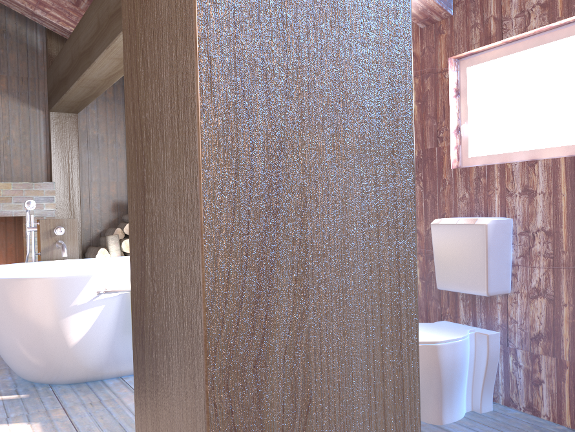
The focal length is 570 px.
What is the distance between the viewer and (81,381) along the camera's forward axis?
10.7 feet

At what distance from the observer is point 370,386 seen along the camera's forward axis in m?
0.61

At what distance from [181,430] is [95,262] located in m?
3.87

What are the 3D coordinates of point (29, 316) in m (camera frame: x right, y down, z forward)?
(-1.39, 0.54, 3.03)

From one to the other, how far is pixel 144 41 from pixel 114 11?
2935mm

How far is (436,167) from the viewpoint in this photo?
10.3 feet

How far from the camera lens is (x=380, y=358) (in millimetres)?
615

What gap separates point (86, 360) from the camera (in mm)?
3199

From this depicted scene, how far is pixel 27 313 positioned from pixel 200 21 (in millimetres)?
2923

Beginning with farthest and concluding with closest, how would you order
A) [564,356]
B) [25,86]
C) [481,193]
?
[25,86] → [481,193] → [564,356]

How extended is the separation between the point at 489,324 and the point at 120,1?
2.60 m

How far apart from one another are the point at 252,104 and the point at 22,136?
5515 mm

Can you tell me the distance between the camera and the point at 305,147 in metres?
0.57

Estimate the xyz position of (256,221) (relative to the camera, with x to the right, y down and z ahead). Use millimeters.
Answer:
(-29, 5, 541)

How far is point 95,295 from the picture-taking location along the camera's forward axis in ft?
10.3

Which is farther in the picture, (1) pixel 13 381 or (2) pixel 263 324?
(1) pixel 13 381

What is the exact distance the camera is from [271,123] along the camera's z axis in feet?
1.80

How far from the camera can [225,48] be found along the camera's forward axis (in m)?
0.53

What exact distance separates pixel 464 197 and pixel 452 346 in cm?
83

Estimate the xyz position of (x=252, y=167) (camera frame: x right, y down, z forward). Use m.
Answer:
(-0.03, -0.05, 0.54)

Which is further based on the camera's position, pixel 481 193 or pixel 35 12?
pixel 35 12

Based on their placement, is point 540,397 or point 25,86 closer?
point 540,397

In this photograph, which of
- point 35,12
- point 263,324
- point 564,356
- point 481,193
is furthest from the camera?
point 35,12
